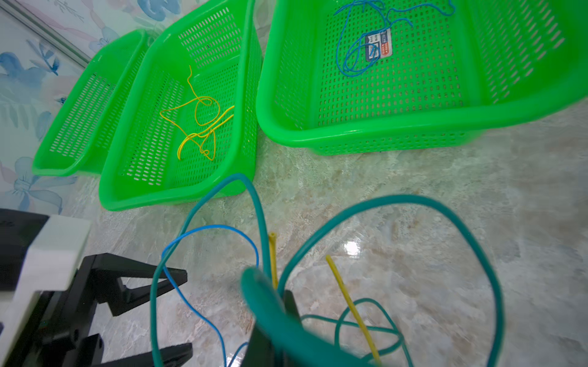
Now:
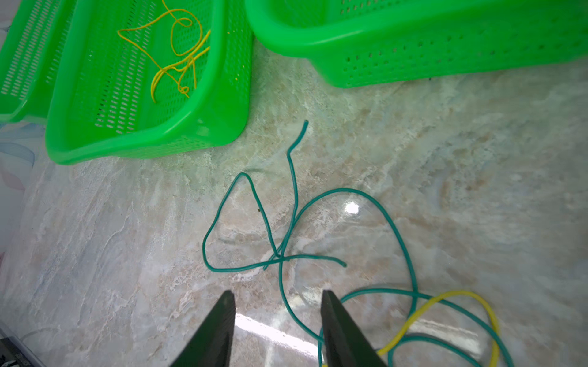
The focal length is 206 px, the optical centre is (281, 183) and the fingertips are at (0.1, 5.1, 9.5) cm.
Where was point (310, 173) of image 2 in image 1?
[301, 216]
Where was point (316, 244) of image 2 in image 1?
[307, 271]
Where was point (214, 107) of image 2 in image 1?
[232, 171]
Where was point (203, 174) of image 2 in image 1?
[218, 217]
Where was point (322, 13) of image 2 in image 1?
[306, 117]
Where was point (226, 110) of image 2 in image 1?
[240, 171]
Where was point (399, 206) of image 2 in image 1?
[365, 240]
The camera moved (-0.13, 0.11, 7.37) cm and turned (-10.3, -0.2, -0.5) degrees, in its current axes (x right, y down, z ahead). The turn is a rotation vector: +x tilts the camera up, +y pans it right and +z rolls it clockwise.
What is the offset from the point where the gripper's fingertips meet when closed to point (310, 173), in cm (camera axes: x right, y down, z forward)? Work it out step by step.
In image 1: (301, 216)
Lens distortion: small
Without the rotation = (301, 216) rotated by (10.3, 0.2, 0.5) degrees = (301, 179)
Disparity in x = 301 − 310 = -9 px, too small to triangulate
Depth ≈ 20.9 cm
Right of the camera = (x − centre x) × depth ÷ focal length = (310 − 281) × 20.9 ÷ 206 = 2.9 cm
Down from the camera = (y − centre y) × depth ÷ focal length = (173 − 183) × 20.9 ÷ 206 = -1.0 cm
From the fingertips = (right, down, depth) − fingertips = (2.9, -1.0, 20.9) − (0.1, 5.1, 9.5) = (2.8, -6.1, 11.4) cm
Between the fingers? no
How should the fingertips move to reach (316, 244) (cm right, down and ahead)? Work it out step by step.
In image 1: (307, 271)
Lens distortion: small, but non-square pixels can throw off triangulation
Depth ≈ 19.3 cm
Right of the camera ≈ 3.3 cm
Down from the camera ≈ 5.3 cm
From the fingertips = (right, down, depth) − fingertips = (3.3, 5.3, 19.3) − (0.1, 5.1, 9.5) = (3.2, 0.2, 9.8) cm
Between the fingers? no
